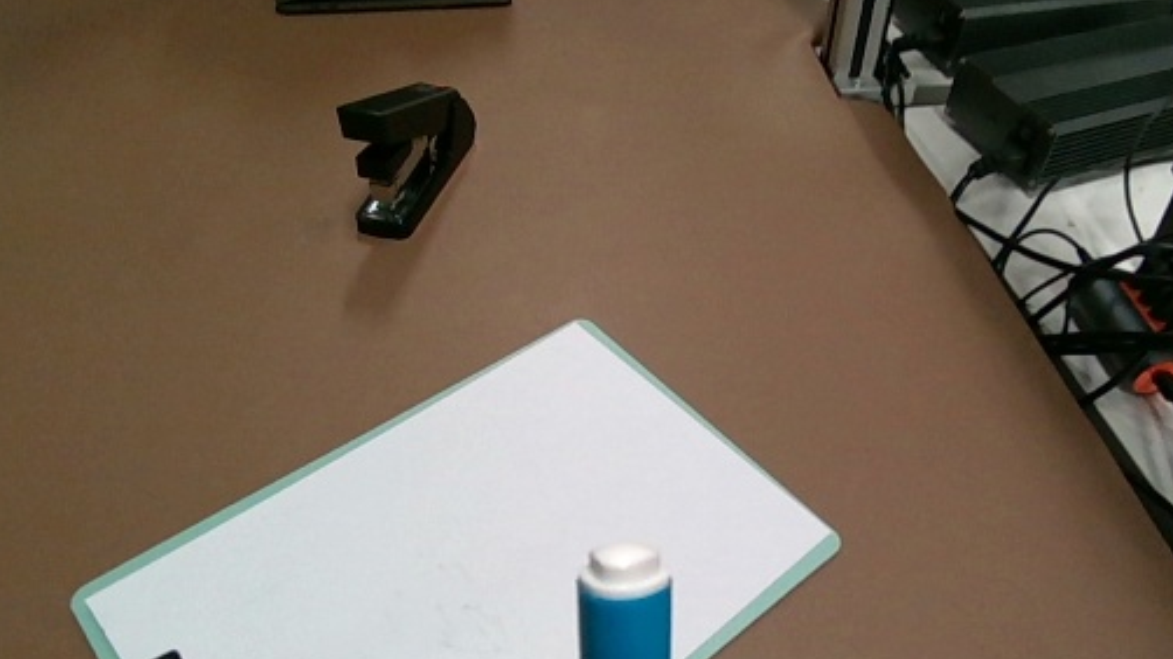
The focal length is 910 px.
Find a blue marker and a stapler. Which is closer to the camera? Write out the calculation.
Blue marker: at (625, 585), depth ≈ 14.7 cm
Stapler: at (417, 129), depth ≈ 60.3 cm
Comparison: 14.7 < 60.3
Closer to the camera: blue marker
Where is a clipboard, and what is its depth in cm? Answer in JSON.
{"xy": [370, 615], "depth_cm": 42.5}
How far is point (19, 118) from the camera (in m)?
0.686
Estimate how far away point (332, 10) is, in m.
0.826
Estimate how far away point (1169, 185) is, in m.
0.724
